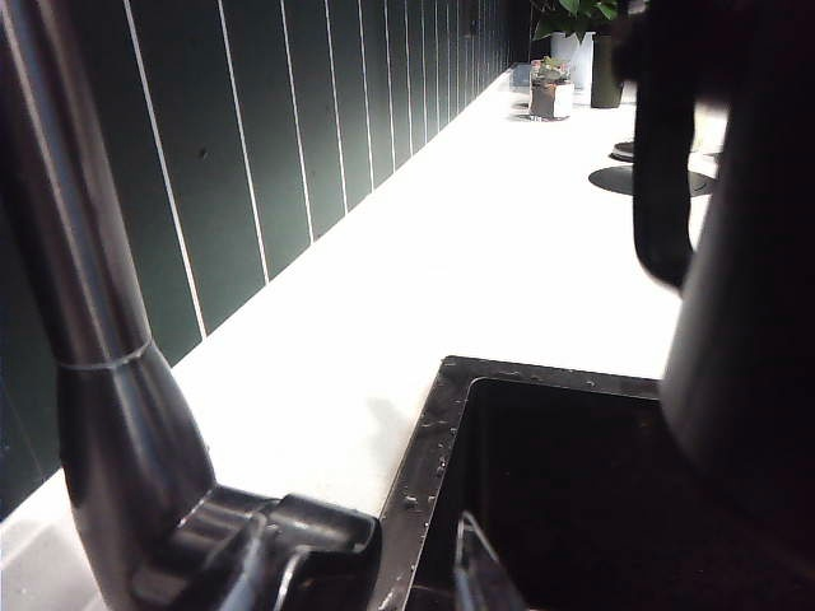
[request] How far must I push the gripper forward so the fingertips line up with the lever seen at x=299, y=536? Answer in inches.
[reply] Looks like 1.8 inches.
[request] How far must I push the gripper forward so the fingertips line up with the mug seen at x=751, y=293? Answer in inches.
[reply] Looks like 0.8 inches.
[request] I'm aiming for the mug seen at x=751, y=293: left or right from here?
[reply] Right, I think.
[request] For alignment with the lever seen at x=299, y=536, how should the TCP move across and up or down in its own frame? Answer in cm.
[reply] The gripper should go 2.4 centimeters left and 5.6 centimeters down.
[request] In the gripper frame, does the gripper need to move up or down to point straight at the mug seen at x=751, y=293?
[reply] In gripper coordinates, pointing straight at the mug seen at x=751, y=293 requires the gripper to move up.
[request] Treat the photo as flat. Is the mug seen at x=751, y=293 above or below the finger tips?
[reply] In the photo, the mug seen at x=751, y=293 is above the finger tips.
